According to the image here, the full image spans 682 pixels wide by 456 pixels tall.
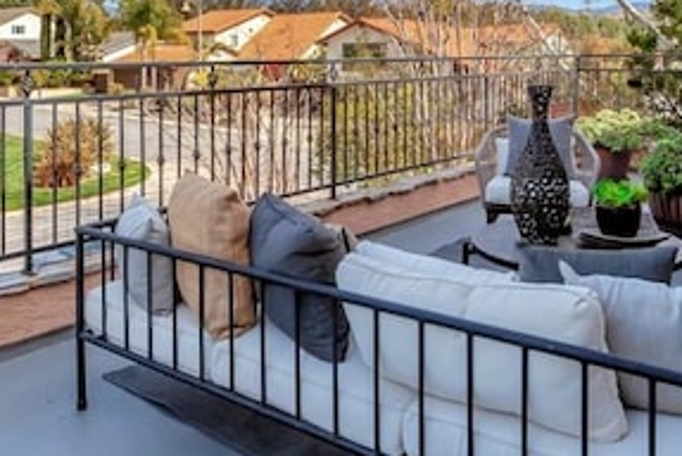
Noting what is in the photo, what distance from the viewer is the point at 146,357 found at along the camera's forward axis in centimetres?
273

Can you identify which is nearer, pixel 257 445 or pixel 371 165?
pixel 257 445

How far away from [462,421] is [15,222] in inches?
201

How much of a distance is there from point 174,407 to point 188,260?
78cm

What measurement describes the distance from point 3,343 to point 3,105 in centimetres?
108

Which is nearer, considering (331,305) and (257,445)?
(331,305)

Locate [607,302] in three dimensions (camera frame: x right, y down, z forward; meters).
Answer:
(0.58, 0.16, 1.80)

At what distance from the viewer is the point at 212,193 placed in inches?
101

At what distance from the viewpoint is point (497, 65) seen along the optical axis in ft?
26.0

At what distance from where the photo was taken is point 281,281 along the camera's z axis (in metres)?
2.17

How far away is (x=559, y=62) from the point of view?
8402 mm

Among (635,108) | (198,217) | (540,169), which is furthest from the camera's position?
(635,108)

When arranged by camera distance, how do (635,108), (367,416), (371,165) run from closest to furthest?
(367,416), (371,165), (635,108)

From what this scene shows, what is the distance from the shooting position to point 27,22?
3263 centimetres

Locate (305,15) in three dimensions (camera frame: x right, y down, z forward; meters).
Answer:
(-1.14, -6.82, 26.02)

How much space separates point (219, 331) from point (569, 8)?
14071mm

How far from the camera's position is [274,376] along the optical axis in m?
2.35

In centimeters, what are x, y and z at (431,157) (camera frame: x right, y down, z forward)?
(74, -58, 672)

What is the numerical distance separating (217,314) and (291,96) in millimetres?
2974

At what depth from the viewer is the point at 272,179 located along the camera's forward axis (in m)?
5.33

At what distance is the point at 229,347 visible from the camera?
2485 millimetres

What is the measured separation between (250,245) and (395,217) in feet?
11.5
